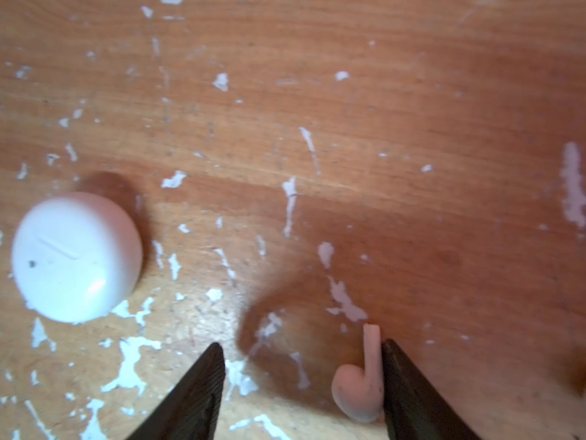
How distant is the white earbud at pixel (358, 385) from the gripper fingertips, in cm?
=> About 2.5 cm
